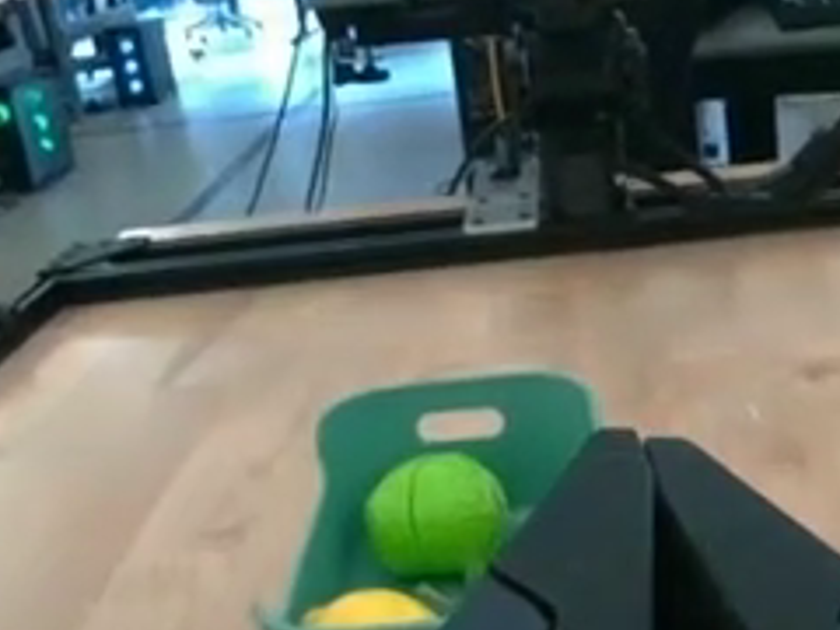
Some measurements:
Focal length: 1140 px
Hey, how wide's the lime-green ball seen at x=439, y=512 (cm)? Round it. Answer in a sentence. The width of the lime-green ball seen at x=439, y=512 is 5 cm.
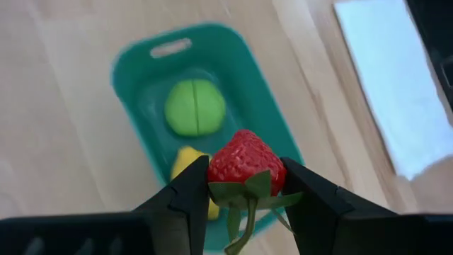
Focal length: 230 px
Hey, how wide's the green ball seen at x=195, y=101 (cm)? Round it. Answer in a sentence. The width of the green ball seen at x=195, y=101 is 5 cm.
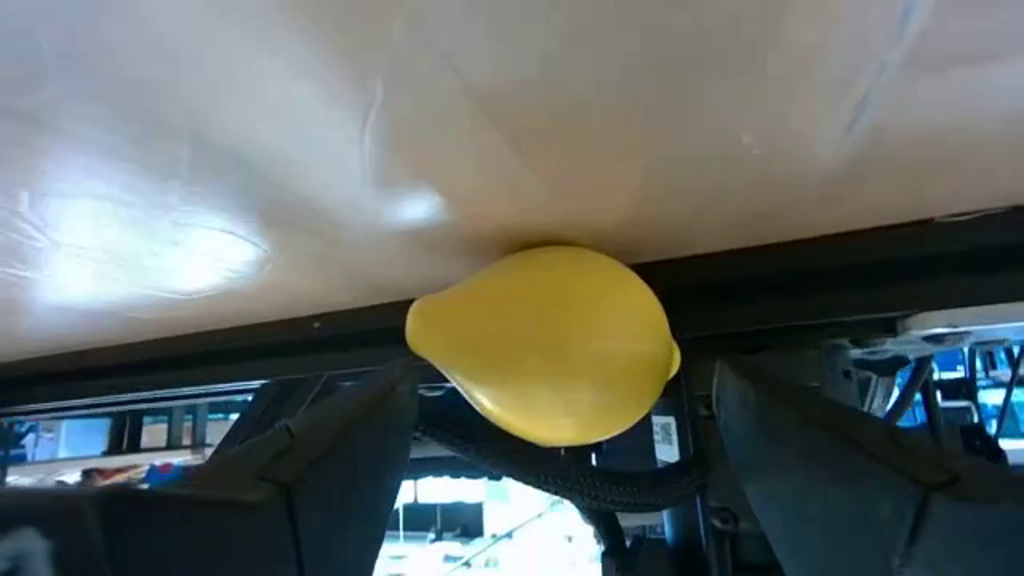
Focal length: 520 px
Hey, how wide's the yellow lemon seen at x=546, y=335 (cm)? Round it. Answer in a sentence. The width of the yellow lemon seen at x=546, y=335 is 5 cm.
